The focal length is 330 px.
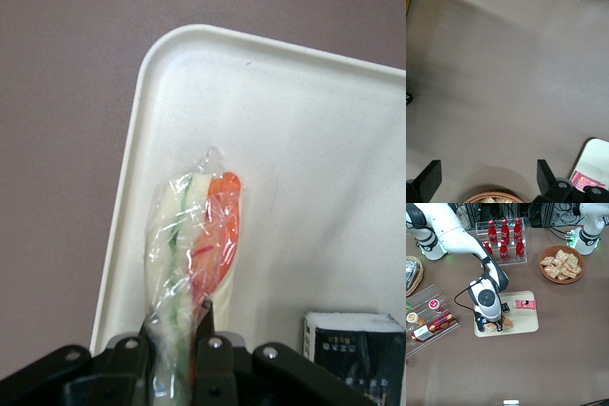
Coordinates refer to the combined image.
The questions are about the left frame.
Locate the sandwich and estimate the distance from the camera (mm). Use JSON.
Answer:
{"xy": [191, 246], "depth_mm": 151}

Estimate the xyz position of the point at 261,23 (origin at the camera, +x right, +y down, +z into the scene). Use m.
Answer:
(0.033, -0.102, 0.184)

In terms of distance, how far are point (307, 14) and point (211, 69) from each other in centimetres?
6.2

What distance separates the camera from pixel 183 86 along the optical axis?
188mm

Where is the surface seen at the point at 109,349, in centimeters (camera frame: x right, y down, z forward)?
(-3.1, 4.8, 10.7)

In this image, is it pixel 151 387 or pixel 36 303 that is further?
pixel 36 303

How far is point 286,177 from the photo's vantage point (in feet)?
0.641

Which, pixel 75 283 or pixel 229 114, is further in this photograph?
pixel 75 283

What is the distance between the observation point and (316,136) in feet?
0.627

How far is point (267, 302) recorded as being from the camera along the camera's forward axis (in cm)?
20.8

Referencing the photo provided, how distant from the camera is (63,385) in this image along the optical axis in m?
0.096

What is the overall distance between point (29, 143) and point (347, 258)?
0.686 feet

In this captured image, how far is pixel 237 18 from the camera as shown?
0.604 feet

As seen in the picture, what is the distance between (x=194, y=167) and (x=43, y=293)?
13.0 cm

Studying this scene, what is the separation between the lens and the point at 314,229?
200mm

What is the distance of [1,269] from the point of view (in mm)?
213

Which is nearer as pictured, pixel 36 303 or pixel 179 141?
pixel 179 141

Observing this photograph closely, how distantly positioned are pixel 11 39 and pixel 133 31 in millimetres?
73
